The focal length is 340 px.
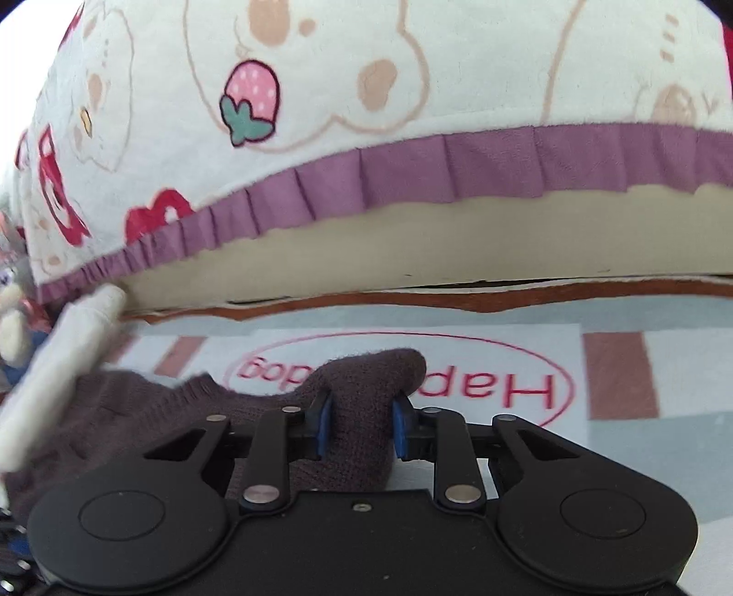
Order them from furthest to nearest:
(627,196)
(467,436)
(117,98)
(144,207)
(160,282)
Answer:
(160,282)
(144,207)
(117,98)
(627,196)
(467,436)

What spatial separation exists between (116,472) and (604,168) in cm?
26.2

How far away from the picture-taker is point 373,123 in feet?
0.66

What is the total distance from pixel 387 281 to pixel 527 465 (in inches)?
9.66

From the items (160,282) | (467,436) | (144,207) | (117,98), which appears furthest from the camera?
(160,282)

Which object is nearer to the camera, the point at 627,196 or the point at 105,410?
the point at 627,196

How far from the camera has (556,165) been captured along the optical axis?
17.1 centimetres

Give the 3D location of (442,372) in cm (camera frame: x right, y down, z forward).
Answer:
(5.3, 3.4, 21.5)

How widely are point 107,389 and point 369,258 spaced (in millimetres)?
344

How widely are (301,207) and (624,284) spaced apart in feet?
0.87

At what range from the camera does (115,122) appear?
261 millimetres

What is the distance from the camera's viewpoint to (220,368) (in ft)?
1.02

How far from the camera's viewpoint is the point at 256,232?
0.30 metres

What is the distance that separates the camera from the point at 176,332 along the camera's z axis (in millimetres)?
418

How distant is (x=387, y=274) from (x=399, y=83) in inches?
6.35

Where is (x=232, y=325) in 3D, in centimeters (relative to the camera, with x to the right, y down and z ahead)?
(-14.6, 0.7, 36.6)

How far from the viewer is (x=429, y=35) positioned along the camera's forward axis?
14.6cm

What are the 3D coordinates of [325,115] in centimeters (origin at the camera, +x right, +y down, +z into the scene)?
(-2.5, -14.3, 20.6)

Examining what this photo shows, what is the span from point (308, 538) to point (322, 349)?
23.2 centimetres

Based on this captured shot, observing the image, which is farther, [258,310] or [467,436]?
[258,310]

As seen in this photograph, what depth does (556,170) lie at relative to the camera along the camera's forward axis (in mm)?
174

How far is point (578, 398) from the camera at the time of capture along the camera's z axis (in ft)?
0.53

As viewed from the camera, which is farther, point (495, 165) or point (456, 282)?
point (456, 282)
